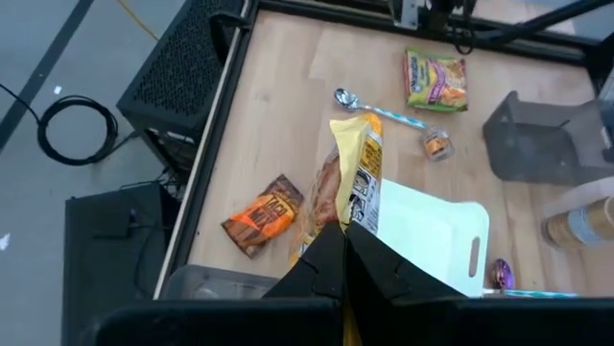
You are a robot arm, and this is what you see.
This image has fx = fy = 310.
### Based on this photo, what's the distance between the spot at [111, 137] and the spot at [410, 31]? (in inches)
51

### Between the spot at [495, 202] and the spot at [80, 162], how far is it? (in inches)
59

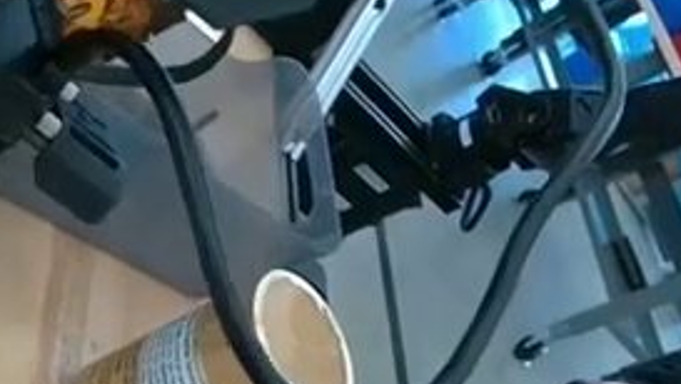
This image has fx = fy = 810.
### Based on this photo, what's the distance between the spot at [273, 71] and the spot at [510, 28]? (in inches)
159

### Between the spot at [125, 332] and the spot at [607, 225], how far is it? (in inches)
147

